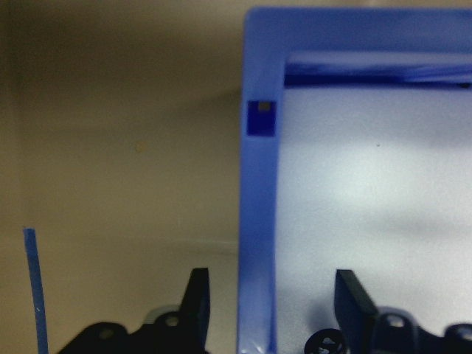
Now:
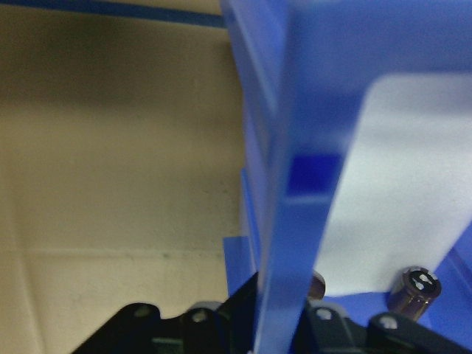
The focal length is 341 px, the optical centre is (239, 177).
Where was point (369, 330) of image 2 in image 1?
on the gripper
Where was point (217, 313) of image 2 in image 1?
on the gripper
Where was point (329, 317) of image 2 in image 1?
on the gripper
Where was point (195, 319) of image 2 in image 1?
on the gripper
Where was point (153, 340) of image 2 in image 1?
on the gripper
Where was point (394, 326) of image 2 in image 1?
on the gripper
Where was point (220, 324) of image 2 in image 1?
on the gripper
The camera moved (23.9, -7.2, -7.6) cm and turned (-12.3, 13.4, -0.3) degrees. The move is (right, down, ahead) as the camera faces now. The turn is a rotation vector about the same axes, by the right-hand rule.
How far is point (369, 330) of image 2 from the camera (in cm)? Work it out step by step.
Same point in image 1: it moves with the camera, so can't triangulate
Depth by eye: about 10.2 cm
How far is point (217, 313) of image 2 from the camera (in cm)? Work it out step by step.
Same point in image 1: it moves with the camera, so can't triangulate
Depth by eye: about 11.3 cm
